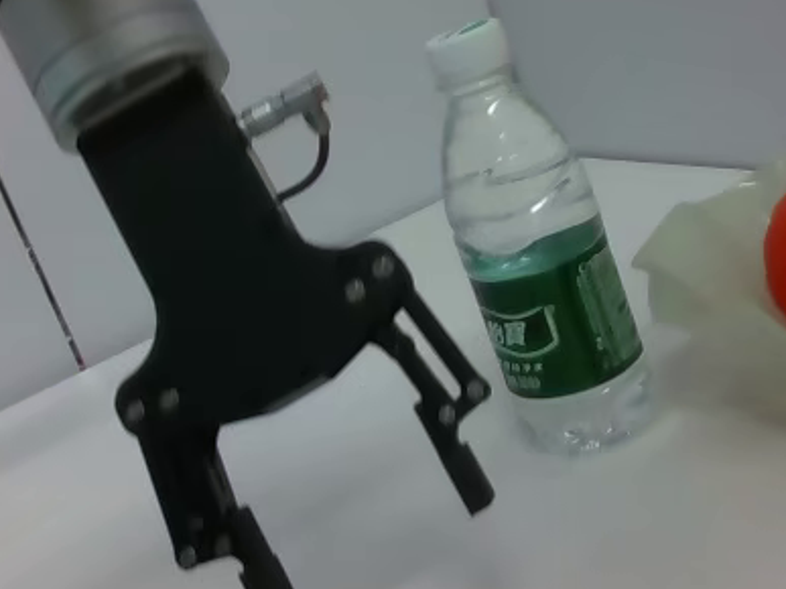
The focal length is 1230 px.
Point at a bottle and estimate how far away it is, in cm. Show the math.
Position in the image: (516, 187)
Edge pixels: (462, 30), (601, 448)
Size in pixels = sqrt((601 - 462)^2 + (448 - 30)^2) = 441 px
True size: about 17.7 cm
Distance from the camera = focal length * true size / size in pixels = 1230 * 17.7 / 441 = 49.4 cm
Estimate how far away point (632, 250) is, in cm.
71.4
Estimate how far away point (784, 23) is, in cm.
70.3
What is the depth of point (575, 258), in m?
0.481
